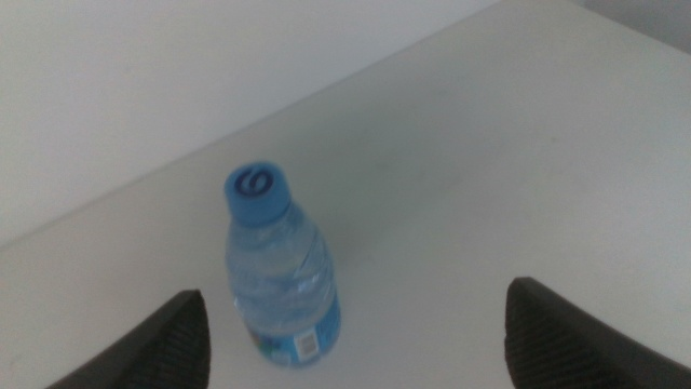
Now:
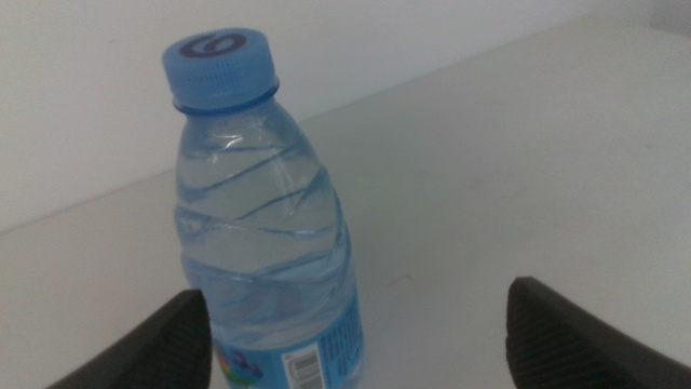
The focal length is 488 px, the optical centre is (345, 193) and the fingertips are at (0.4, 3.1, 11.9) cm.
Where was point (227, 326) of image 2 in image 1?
[262, 326]
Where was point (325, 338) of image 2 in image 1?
[318, 325]
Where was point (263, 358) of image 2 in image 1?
[282, 338]
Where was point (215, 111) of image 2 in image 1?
[259, 224]
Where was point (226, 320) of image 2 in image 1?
[260, 322]
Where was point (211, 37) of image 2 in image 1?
[250, 172]
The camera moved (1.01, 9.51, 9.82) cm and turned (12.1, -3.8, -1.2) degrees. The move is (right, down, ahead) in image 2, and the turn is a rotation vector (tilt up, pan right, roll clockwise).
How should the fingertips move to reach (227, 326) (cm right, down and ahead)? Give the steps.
Same point in image 1: (262, 326)
Lens distortion: small
With the camera's turn undone = (262, 326) rotated by (-12.1, 3.8, 1.2) degrees = (285, 442)
Parallax in y = 442 - 326 = 116 px
Pixels from centre = 442 - 193 = 249 px
Depth = (focal length * move down - pixels from centre * move ahead) / parallax = (488 * 9.51 - 249 * 9.82) / 116 = (4640.88 - 2445.18) / 116 = 2195.7 / 116 = 18.9 cm
Right of the camera = (x - centre x) * depth / focal length = (227 - 345) * 18.9 / 488 = -4.6 cm
Down from the camera = (y - centre y) * depth / focal length = (326 - 193) * 18.9 / 488 = 5.2 cm
Offset = (right, down, depth) - fingertips = (-4.6, 5.2, 18.9) - (0.4, 3.1, 11.9) = (-5.0, 2.1, 7.0) cm
Between the fingers? no
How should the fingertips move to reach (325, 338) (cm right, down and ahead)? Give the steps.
Same point in image 1: (318, 325)
Lens distortion: small
With the camera's turn undone = (318, 325) rotated by (-12.1, 3.8, 1.2) degrees = (345, 444)
Parallax in y = 444 - 338 = 106 px
Pixels from centre = 444 - 193 = 251 px
Depth = (focal length * move down - pixels from centre * move ahead) / parallax = (488 * 9.51 - 251 * 9.82) / 106 = (4640.88 - 2464.82) / 106 = 2176.06 / 106 = 20.5 cm
Right of the camera = (x - centre x) * depth / focal length = (325 - 345) * 20.5 / 488 = -0.8 cm
Down from the camera = (y - centre y) * depth / focal length = (338 - 193) * 20.5 / 488 = 6.1 cm
Offset = (right, down, depth) - fingertips = (-0.8, 6.1, 20.5) - (0.4, 3.1, 11.9) = (-1.2, 3.0, 8.6) cm
Between the fingers? no
